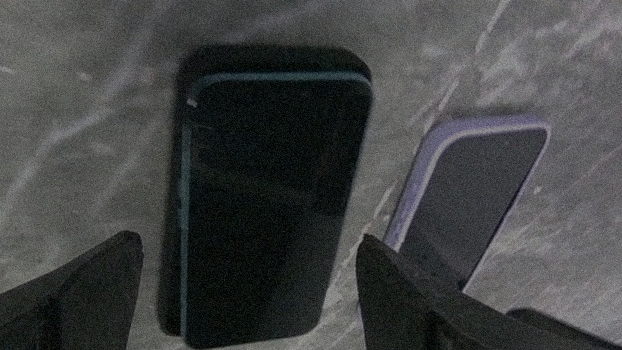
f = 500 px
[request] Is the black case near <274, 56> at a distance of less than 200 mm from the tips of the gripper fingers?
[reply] yes
